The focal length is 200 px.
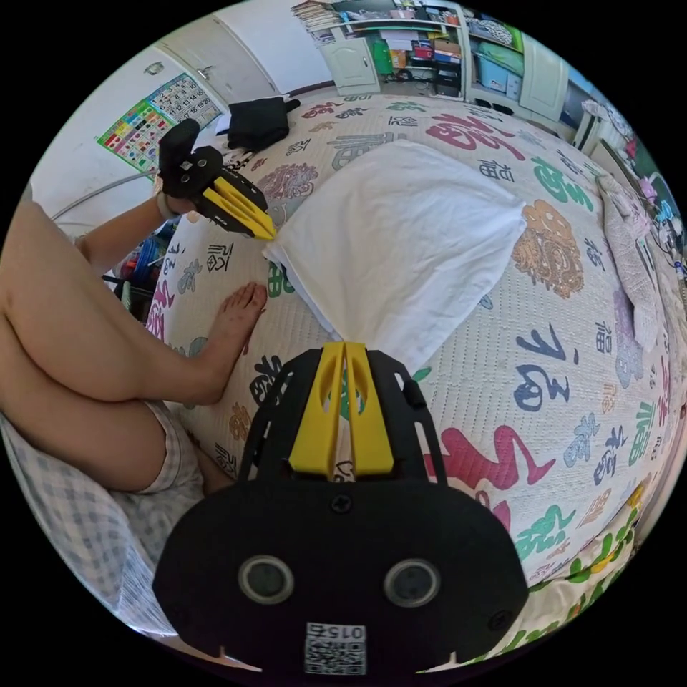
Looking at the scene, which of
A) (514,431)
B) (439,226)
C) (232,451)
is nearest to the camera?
(514,431)

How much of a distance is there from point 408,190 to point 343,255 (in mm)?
168

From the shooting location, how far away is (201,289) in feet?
1.255

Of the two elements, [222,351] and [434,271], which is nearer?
[434,271]

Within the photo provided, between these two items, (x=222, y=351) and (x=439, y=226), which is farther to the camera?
(x=222, y=351)

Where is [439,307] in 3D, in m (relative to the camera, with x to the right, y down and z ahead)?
(0.120, -0.050, 0.233)

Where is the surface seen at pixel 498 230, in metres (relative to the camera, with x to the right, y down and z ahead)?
(0.237, -0.179, 0.221)

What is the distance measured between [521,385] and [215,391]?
1.608 ft

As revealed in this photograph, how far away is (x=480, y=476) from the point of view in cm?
20.0

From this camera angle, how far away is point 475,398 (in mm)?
215

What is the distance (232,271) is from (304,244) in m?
0.182

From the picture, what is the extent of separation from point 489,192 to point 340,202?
264mm

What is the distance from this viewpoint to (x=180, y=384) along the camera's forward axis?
0.269m

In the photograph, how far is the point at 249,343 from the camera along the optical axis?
0.333 m

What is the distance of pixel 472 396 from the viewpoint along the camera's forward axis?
216 millimetres

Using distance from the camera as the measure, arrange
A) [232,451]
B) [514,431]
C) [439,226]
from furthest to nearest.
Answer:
[232,451] → [439,226] → [514,431]

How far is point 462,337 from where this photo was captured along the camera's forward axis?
22.6 centimetres

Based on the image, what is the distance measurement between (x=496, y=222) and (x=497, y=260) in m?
0.073

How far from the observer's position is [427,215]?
25.2 cm

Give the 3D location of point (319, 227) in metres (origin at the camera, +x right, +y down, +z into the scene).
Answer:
(-0.039, -0.189, 0.285)

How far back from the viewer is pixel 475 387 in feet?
0.708

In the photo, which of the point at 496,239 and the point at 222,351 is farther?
the point at 222,351

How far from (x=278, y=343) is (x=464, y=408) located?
27.9 cm
